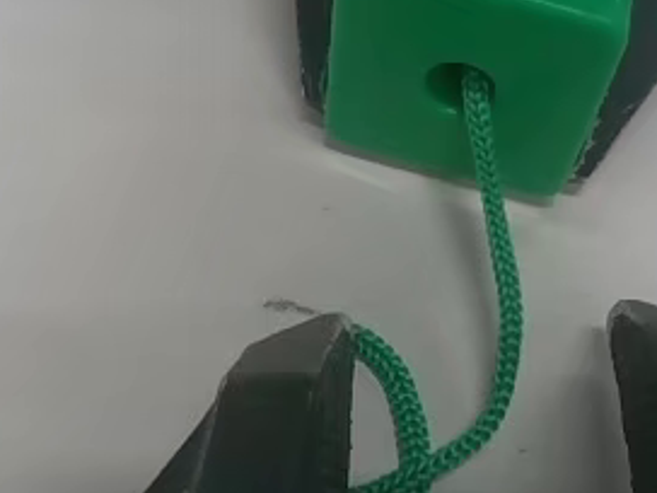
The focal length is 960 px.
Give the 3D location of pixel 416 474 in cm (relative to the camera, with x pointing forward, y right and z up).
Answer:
(9.9, 0.9, -2.4)

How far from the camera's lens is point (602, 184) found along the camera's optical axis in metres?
0.119

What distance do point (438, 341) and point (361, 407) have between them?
12mm

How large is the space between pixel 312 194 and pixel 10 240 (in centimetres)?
3.6

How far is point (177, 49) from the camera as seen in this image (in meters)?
0.129

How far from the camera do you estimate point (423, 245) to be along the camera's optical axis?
0.113m

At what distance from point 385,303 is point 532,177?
2.2 cm

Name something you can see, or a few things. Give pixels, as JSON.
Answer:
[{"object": "lace", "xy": [508, 315]}]

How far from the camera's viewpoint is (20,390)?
0.349ft

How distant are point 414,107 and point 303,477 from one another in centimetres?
5.0

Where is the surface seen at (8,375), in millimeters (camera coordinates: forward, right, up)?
(107, -35, -14)

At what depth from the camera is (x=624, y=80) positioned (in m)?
0.104

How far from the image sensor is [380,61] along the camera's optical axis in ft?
0.334

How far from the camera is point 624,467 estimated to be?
0.329ft

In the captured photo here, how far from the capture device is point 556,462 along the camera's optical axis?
10.1 centimetres
